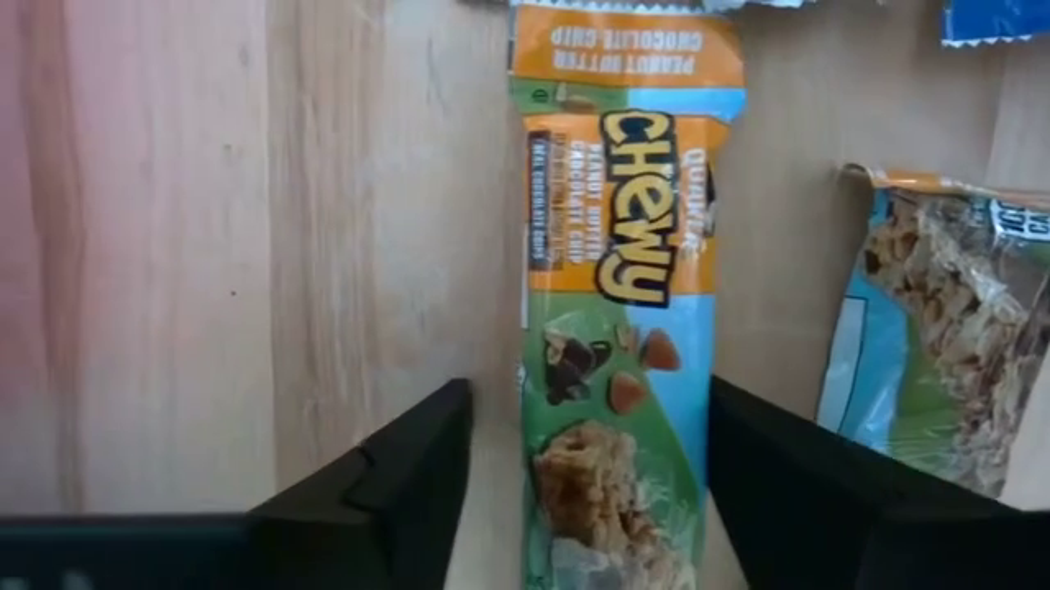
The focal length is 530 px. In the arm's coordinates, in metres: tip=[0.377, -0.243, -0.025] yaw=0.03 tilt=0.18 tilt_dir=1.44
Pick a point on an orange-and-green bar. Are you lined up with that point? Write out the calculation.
Orange-and-green bar: pixel (624, 328)
Where the gripper would land: (578, 393)
Error right in the image ≈ 0.003 m
Error up in the image ≈ 0.020 m
Image right, in the arm's axes = (cos(yaw), sin(yaw)) = (cos(0.03), sin(0.03)) = (1.000, 0.030)
Image up, in the arm's axes = (-sin(yaw), cos(yaw)) = (-0.030, 1.000)
Move = error right · image right + error up · image up = 0.003 · (1.000, 0.030) + 0.020 · (-0.030, 1.000) = (0.002, 0.020) m
Goal = tip + move = (0.377, -0.243) + (0.002, 0.020) = (0.379, -0.223) m
Distance to move = √(0.002² + 0.020²) = 0.02010 m
Lined up (within 0.02 m)? 0.02010 ≥ 0.02, so no
